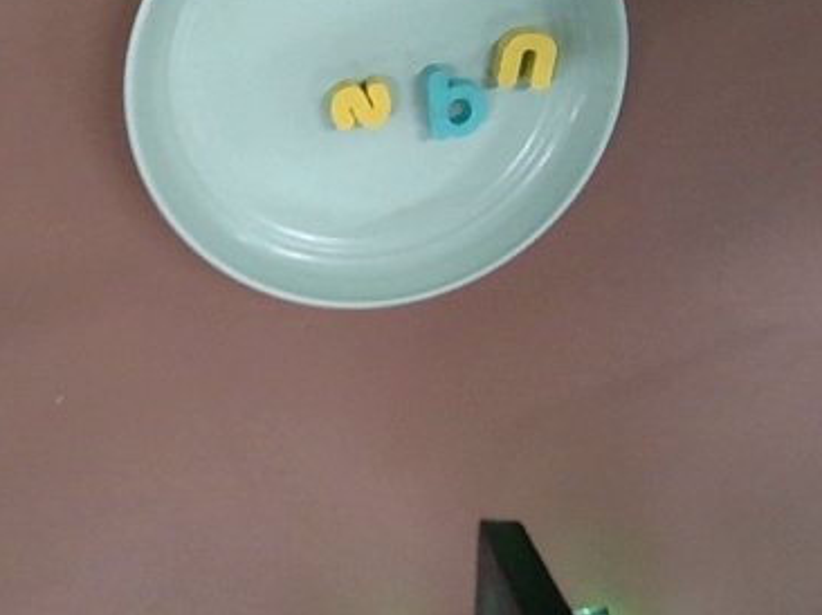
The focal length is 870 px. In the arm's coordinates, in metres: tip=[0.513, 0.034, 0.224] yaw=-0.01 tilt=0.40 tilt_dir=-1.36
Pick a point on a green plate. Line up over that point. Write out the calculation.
Green plate: at (236, 19)
Where the gripper would land: (206, 111)
Offset right in the image ≈ 0.014 m
Offset up in the image ≈ 0.037 m
Image right, in the arm's axes = (cos(yaw), sin(yaw)) = (cos(-0.01), sin(-0.01)) = (1.000, -0.010)
Image up, in the arm's axes = (-sin(yaw), cos(yaw)) = (0.010, 1.000)
Move = offset right × image right + offset up × image up = 0.014 × (1.000, -0.010) + 0.037 × (0.010, 1.000) = (0.014, 0.037) m
Goal = tip + move = (0.513, 0.034) + (0.014, 0.037) = (0.527, 0.071) m
Distance to move = √(0.014² + 0.037²) = 0.040 m
Lined up already (within 0.02 m)? 0.040 ≥ 0.02, so no
